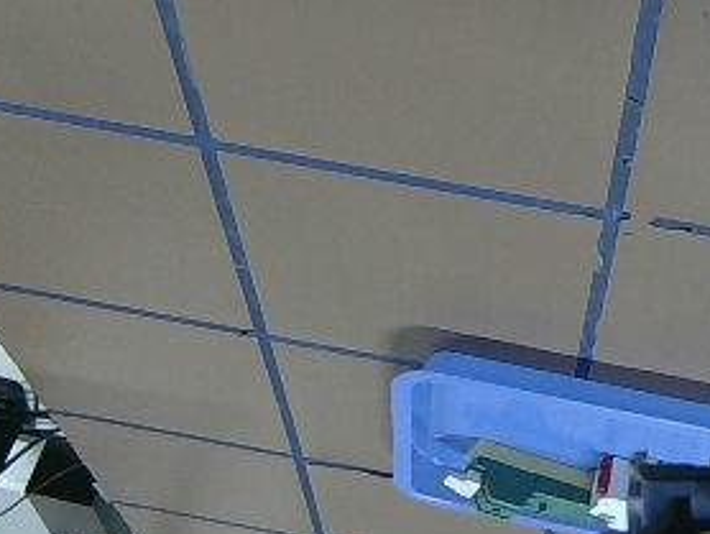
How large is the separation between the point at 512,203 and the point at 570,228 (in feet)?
0.13

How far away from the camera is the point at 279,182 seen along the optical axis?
718 millimetres

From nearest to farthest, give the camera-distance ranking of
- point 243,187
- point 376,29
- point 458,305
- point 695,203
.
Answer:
1. point 376,29
2. point 695,203
3. point 243,187
4. point 458,305

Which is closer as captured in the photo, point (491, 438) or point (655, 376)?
point (655, 376)

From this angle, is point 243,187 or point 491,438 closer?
point 243,187

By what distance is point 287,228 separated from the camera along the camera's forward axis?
0.76m

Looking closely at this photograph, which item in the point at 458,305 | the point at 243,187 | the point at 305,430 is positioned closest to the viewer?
the point at 243,187

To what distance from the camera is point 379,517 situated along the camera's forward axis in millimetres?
1206

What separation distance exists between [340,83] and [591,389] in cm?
32.8

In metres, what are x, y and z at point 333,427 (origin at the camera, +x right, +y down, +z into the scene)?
(-0.017, 0.136, 1.029)

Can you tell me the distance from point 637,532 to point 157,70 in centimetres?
50.6

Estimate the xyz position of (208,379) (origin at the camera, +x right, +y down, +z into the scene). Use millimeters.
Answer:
(-117, 91, 1005)

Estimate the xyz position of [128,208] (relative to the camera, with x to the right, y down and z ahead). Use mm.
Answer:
(-142, -38, 789)

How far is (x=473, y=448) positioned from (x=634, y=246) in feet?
1.11

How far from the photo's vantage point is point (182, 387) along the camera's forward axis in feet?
3.38

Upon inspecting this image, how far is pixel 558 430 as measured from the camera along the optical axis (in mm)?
918

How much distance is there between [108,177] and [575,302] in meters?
0.30

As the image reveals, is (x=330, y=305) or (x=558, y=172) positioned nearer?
(x=558, y=172)

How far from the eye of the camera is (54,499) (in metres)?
1.45

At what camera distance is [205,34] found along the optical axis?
0.61 meters

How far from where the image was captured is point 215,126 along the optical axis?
0.68 meters

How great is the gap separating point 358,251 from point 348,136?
123 millimetres

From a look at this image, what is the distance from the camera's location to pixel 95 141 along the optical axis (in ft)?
2.40
